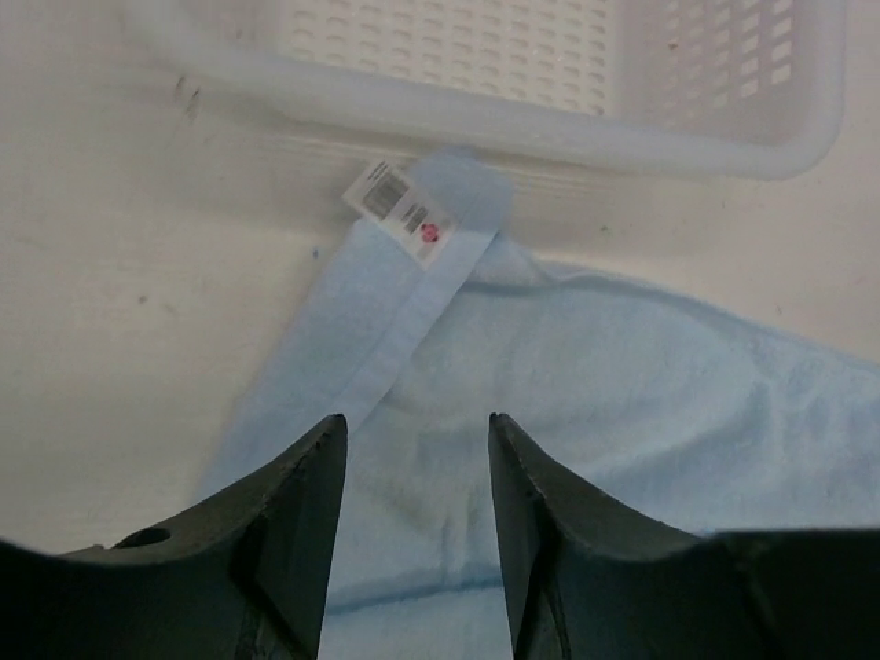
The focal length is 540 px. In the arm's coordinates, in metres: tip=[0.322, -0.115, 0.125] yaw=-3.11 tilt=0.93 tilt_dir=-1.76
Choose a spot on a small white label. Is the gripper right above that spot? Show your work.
Small white label: pixel (382, 193)
Going straight down, the gripper lands at: (362, 399)
Error right in the picture ≈ 0.009 m
Error up in the picture ≈ 0.101 m
Picture right, in the arm's axes = (cos(yaw), sin(yaw)) = (cos(-3.11), sin(-3.11)) = (-1.000, -0.032)
Picture up, in the arm's axes = (-sin(yaw), cos(yaw)) = (0.032, -1.000)
Move = error right × picture right + error up × picture up = 0.009 × (-1.000, -0.032) + 0.101 × (0.032, -1.000) = (-0.006, -0.101) m
Goal = tip + move = (0.322, -0.115) + (-0.006, -0.101) = (0.316, -0.216) m
Length of the move = √((-0.006)² + (-0.101)²) = 0.101 m
Lined up (within 0.02 m)? 0.101 ≥ 0.02, so no
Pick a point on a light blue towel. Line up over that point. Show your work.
Light blue towel: pixel (712, 420)
Going straight down, the gripper lands at: (362, 399)
Error right in the picture ≈ 0.205 m
Error up in the picture ≈ -0.015 m
Picture right, in the arm's axes = (cos(yaw), sin(yaw)) = (cos(-3.11), sin(-3.11)) = (-1.000, -0.032)
Picture up, in the arm's axes = (-sin(yaw), cos(yaw)) = (0.032, -1.000)
Move = error right × picture right + error up × picture up = 0.205 × (-1.000, -0.032) + (-0.015) × (0.032, -1.000) = (-0.205, 0.008) m
Goal = tip + move = (0.322, -0.115) + (-0.205, 0.008) = (0.117, -0.107) m
Length of the move = √((-0.205)² + 0.008²) = 0.205 m
Lined up before moving (within 0.02 m)? 0.205 ≥ 0.02, so no
